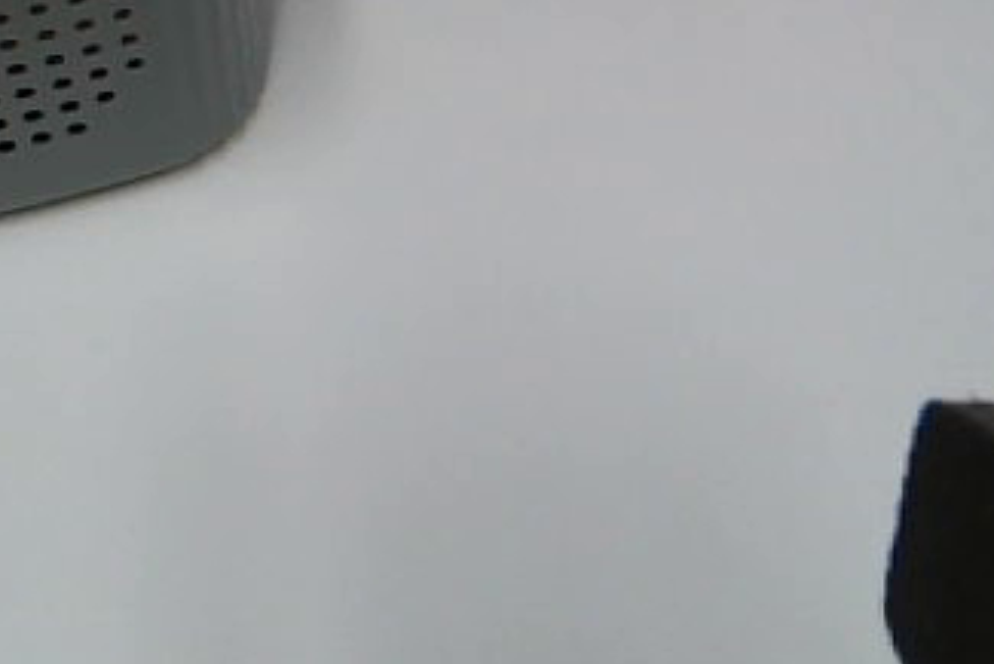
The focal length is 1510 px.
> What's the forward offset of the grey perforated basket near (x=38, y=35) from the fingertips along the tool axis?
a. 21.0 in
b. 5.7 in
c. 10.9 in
c.
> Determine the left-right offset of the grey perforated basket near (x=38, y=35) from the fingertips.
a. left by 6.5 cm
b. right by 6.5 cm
a.
